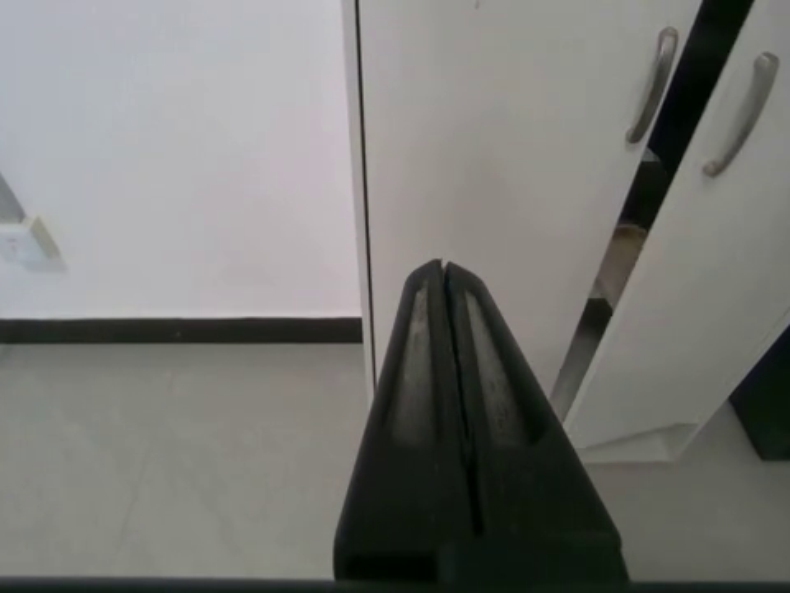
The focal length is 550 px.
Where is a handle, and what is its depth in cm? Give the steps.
Pixel: (766, 65)
Edges: (714, 177), (773, 55)
Apparent size = √((773 - 714)² + (177 - 55)²) = 136 px
Physical size ≈ 10.1 cm
Distance = focal length × physical size / apparent size = 550 × 10.1 / 136 = 40.8 cm
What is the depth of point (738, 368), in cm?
71.0
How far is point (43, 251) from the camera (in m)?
0.89
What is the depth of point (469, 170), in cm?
47.3
